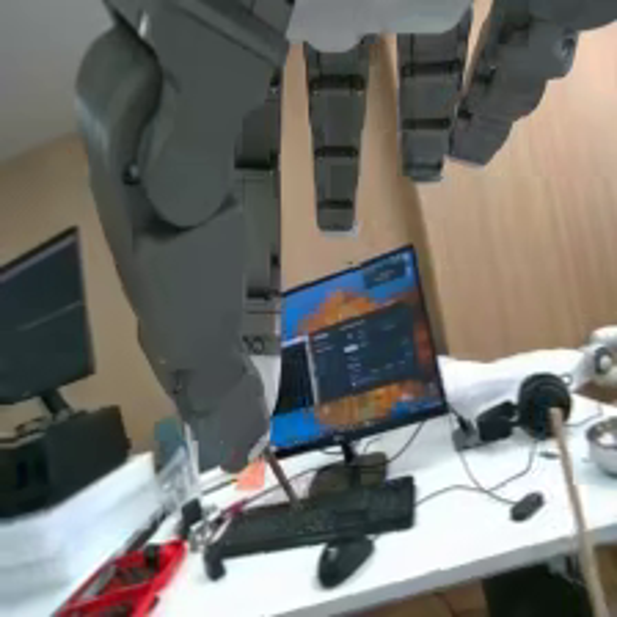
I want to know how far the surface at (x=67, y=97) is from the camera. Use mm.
2311
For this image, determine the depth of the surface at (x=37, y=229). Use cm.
277.7
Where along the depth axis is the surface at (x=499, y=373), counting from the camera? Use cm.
95.6
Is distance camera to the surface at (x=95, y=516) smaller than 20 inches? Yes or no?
No
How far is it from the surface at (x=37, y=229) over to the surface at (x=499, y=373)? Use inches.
124.4
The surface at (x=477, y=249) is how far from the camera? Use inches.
91.9
